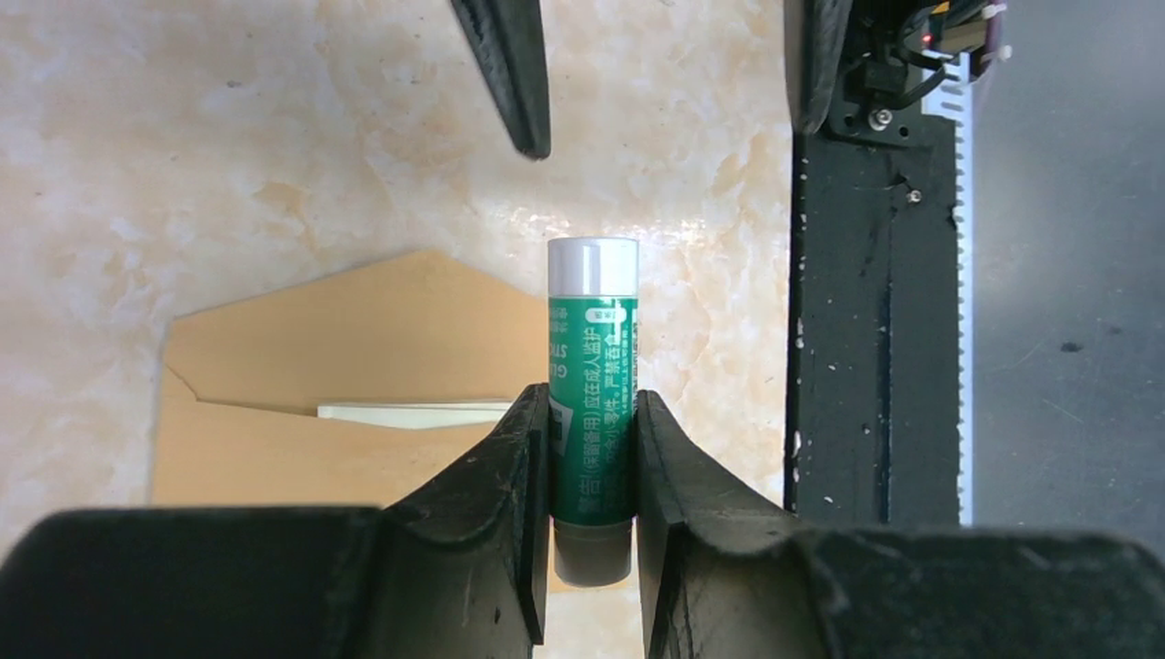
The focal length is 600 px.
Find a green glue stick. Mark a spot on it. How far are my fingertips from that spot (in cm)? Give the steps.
Where the fingertips would meet: pixel (592, 406), depth ≈ 14.9 cm
Green glue stick: pixel (592, 268), depth ≈ 11.9 cm
Ahead = object depth - fingertip depth = 11.9 - 14.9 = -3.0 cm
Right of the fingertips ≈ 0.0 cm
Down from the fingertips ≈ -3.2 cm
Distance = √(ahead² + right² + down²) = √((-3.0)² + 0.0² + (-3.2)²) = 4.4 cm
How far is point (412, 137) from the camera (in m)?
0.299
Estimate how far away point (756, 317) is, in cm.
34.4
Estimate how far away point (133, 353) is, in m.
0.259
